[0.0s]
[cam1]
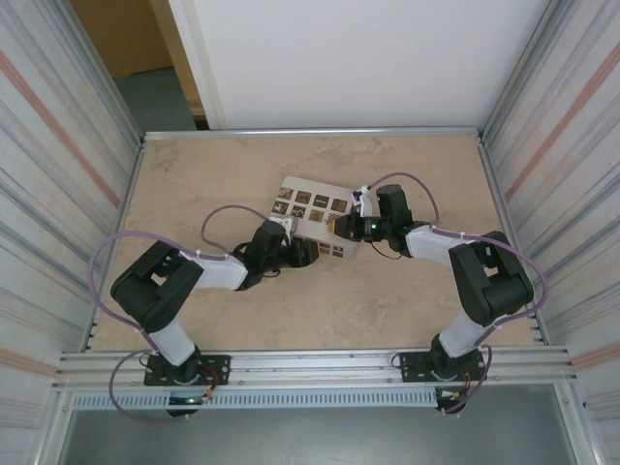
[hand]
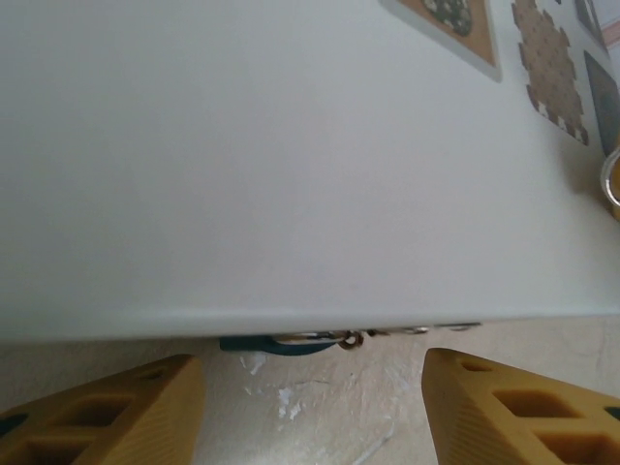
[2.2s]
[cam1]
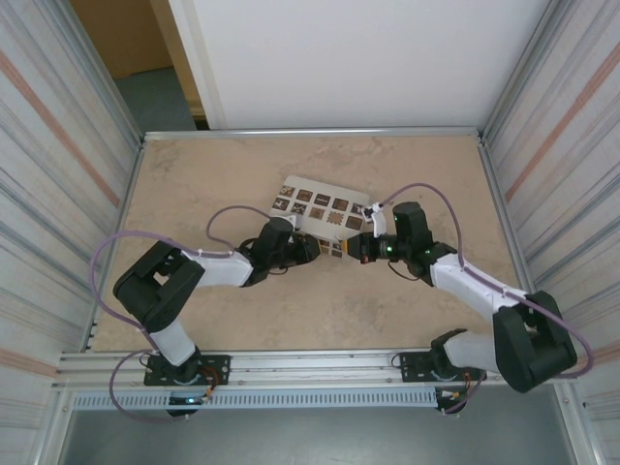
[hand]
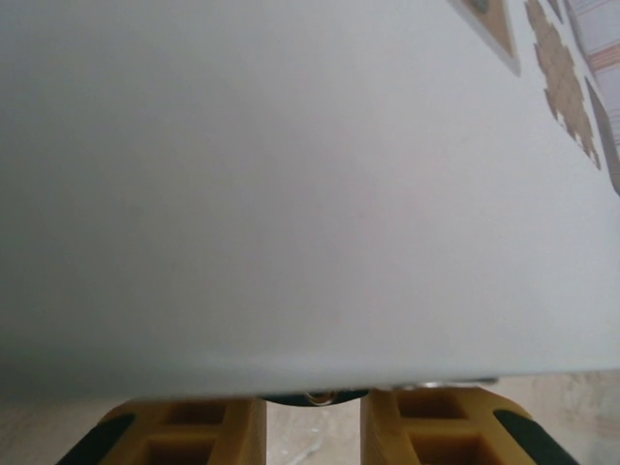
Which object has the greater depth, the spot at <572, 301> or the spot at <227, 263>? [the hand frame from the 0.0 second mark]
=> The spot at <572, 301> is the more distant one.
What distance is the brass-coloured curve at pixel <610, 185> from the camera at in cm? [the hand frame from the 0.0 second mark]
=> Maybe 8.3 cm.
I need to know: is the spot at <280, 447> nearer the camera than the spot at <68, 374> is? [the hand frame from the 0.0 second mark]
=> no
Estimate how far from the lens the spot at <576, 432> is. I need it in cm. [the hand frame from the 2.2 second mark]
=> I'd say 33.8 cm.
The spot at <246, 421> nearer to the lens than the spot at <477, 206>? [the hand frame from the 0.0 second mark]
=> no
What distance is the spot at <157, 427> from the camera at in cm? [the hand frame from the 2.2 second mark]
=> That's 5.9 cm.
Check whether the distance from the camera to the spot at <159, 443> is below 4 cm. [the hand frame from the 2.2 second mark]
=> no
